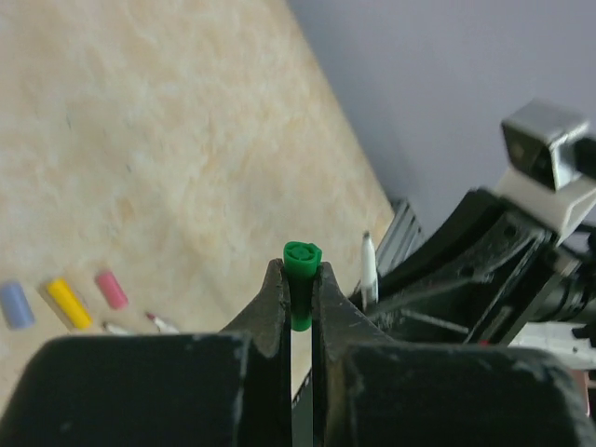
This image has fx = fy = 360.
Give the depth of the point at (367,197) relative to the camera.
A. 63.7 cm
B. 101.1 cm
A
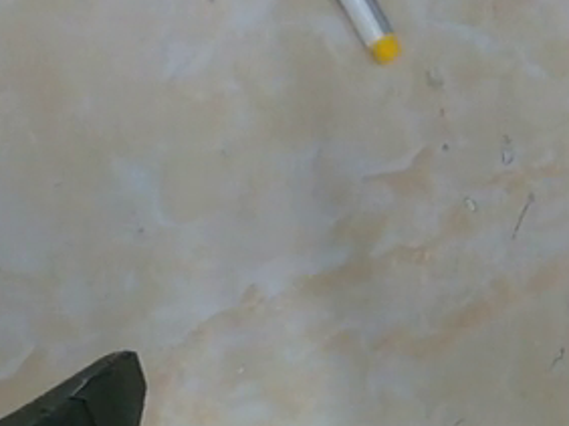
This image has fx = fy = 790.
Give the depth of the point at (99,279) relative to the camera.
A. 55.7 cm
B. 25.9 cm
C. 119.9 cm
B
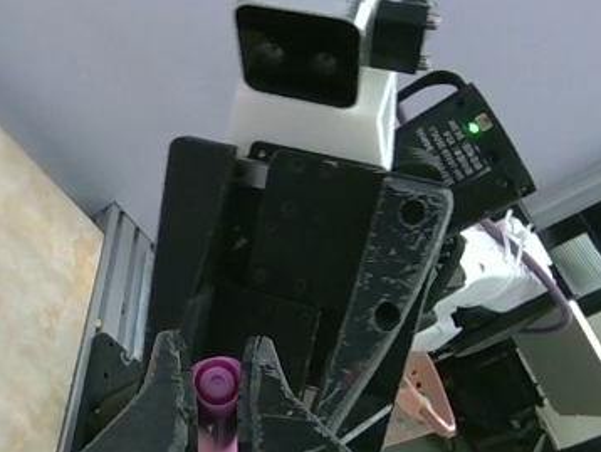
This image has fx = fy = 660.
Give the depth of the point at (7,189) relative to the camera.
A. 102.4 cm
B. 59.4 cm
B
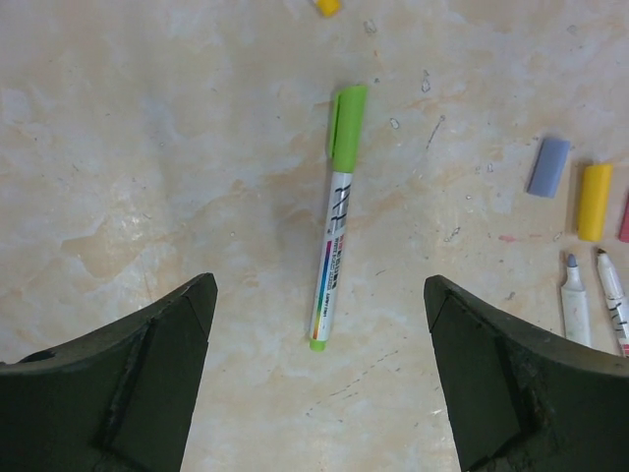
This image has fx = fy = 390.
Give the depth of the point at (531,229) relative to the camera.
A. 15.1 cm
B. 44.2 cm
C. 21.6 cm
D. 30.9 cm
C
